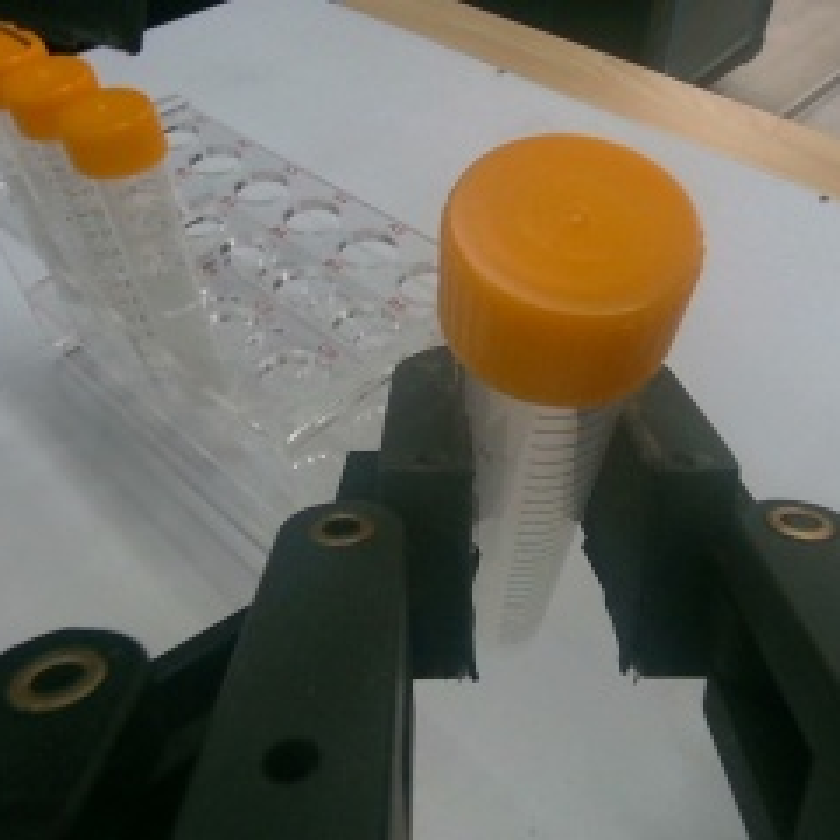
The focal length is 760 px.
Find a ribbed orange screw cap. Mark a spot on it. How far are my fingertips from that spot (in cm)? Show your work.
Where the fingertips would meet: pixel (531, 464), depth ~ 11.2 cm
Ribbed orange screw cap: pixel (572, 236), depth ~ 6.2 cm
Ahead = object depth - fingertip depth = 6.2 - 11.2 = -5.0 cm
Right of the fingertips ~ -0.1 cm
Down from the fingertips ~ -2.2 cm
Total distance = sqrt(ahead**2 + right**2 + down**2) = sqrt((-5.0)**2 + (-0.1)**2 + (-2.2)**2) = 5.5 cm
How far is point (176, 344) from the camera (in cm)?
19.1
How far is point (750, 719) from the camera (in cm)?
7.1
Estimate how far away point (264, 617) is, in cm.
6.1
